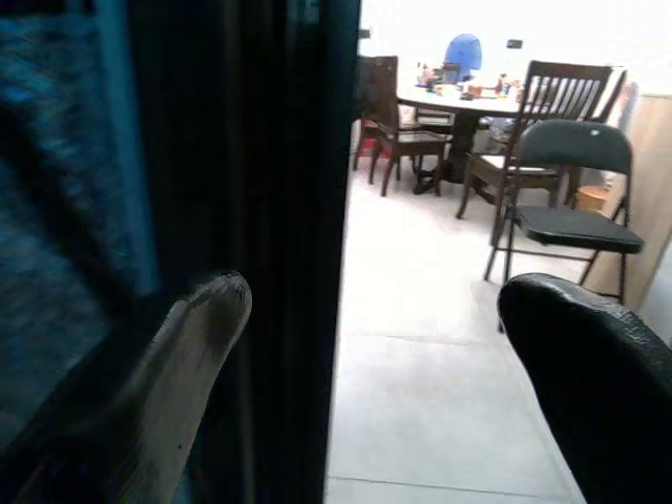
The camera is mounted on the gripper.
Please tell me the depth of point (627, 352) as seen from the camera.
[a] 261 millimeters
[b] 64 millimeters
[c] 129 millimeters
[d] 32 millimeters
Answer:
b
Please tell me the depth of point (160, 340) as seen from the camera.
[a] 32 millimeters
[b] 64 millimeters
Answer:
b
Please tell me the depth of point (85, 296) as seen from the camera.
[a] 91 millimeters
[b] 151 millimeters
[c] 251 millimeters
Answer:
b
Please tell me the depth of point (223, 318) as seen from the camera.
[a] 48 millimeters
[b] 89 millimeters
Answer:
b
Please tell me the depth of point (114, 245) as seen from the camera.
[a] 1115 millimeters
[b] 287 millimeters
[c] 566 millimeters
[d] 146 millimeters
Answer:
d
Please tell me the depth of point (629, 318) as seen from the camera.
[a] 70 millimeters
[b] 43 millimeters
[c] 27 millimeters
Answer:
a
